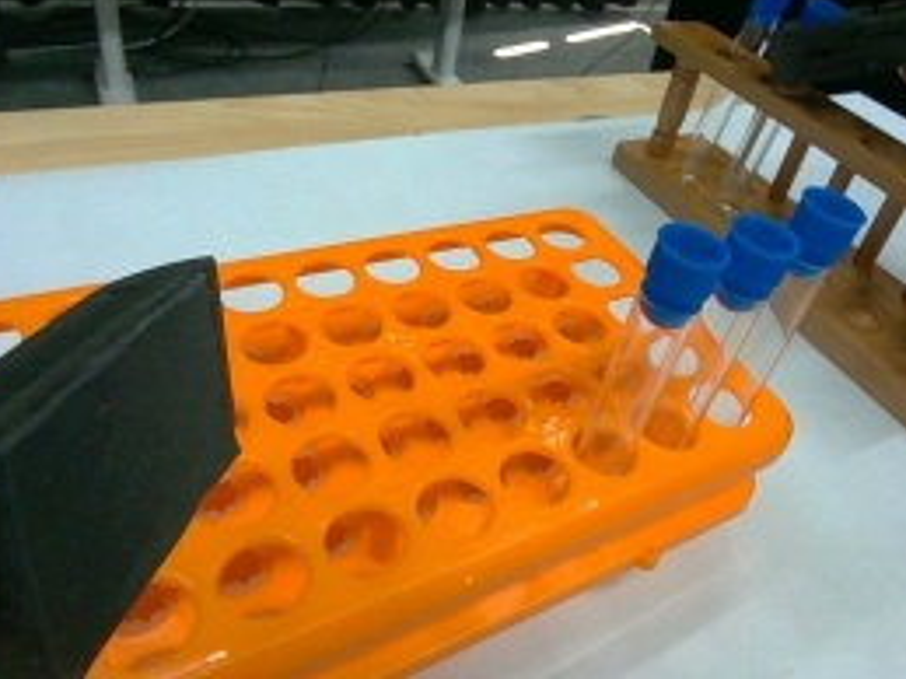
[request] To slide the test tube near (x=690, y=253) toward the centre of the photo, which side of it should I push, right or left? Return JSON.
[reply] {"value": "right"}
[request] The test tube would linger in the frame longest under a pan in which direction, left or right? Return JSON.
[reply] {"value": "right"}
